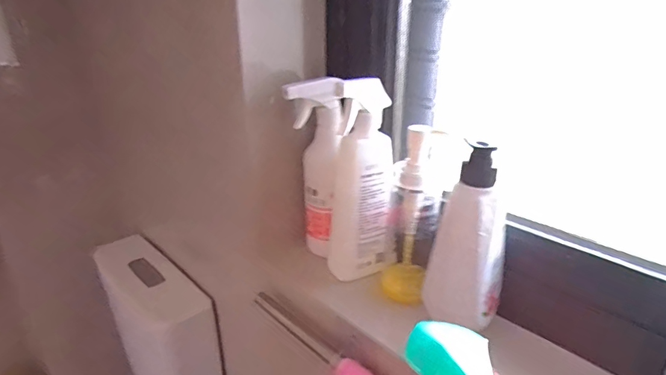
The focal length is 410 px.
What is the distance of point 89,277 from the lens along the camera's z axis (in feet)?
3.975

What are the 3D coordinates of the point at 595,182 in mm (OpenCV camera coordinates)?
(297, -5, 459)

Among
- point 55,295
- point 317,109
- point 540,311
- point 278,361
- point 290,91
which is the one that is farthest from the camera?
point 55,295

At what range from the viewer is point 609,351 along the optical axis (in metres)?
0.362

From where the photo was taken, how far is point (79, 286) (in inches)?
46.14

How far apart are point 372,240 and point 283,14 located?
12.57 inches

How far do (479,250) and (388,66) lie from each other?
0.268 metres

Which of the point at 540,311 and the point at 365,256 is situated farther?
the point at 365,256

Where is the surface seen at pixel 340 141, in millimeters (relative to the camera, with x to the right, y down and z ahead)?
(9, -54, 475)

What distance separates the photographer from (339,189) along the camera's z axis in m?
0.498

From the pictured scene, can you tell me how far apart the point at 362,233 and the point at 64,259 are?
3.416 feet

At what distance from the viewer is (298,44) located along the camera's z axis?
59.3cm

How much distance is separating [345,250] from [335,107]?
17.8cm

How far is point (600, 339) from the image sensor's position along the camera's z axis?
0.369 m

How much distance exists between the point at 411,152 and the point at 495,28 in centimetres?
24.3

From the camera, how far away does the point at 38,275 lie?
108.2 cm

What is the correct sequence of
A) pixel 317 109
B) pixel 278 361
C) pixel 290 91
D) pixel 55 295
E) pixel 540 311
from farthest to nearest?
pixel 55 295 > pixel 278 361 > pixel 317 109 > pixel 290 91 > pixel 540 311

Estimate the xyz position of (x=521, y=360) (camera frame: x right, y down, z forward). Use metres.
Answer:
(0.210, 0.192, 0.453)

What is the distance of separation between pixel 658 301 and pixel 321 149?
36.2cm

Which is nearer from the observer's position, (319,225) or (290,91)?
(290,91)

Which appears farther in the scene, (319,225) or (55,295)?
(55,295)

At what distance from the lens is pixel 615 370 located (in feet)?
1.164

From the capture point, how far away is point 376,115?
45.5 centimetres
